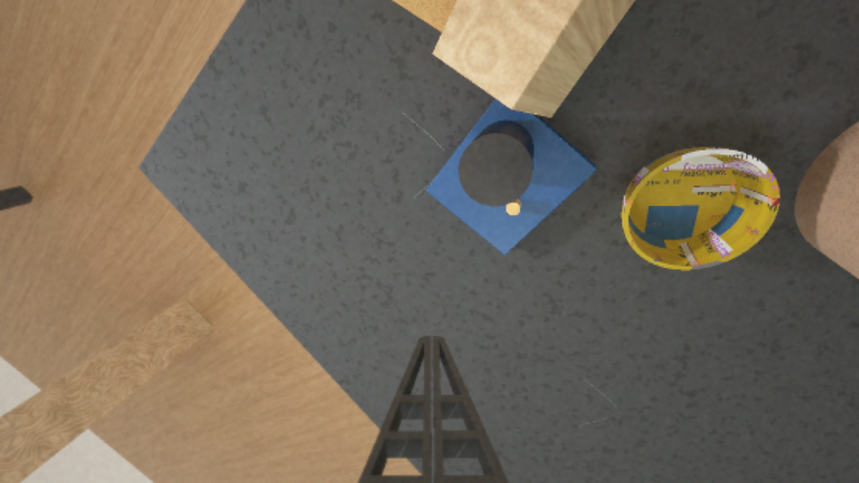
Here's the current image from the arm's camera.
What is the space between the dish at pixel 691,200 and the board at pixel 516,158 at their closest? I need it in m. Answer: 0.021
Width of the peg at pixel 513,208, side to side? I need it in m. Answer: 0.009
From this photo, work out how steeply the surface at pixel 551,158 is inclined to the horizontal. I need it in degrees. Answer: 0
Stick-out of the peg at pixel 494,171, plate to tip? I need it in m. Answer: 0.051
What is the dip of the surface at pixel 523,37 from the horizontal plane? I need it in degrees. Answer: 17
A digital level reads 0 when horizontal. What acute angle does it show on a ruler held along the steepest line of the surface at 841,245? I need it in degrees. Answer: 88
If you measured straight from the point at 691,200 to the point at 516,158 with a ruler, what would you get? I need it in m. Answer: 0.127
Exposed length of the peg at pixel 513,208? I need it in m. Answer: 0.009
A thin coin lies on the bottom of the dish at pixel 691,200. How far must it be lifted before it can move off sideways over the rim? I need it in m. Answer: 0.026
